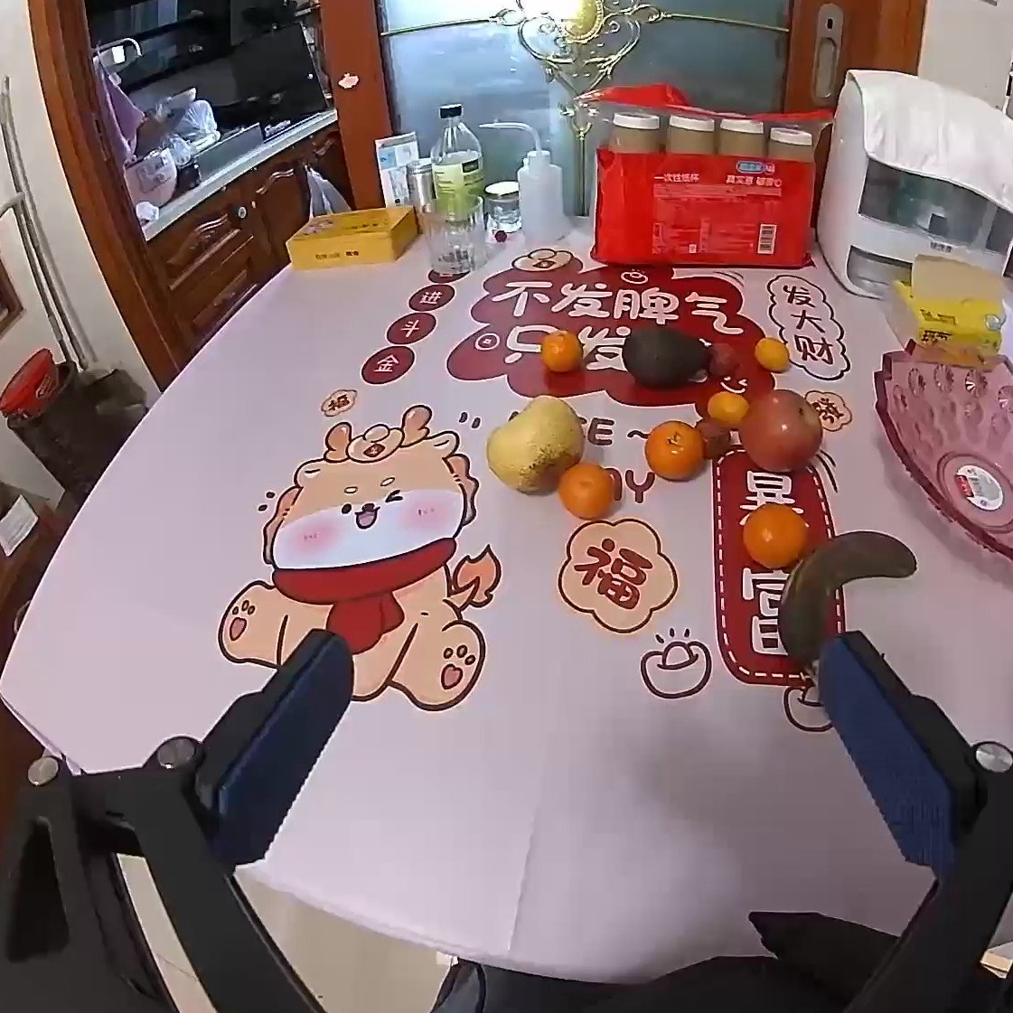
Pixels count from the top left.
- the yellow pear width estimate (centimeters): 7.1
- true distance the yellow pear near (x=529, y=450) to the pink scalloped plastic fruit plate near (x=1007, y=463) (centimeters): 45.6
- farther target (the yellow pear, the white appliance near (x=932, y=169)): white appliance
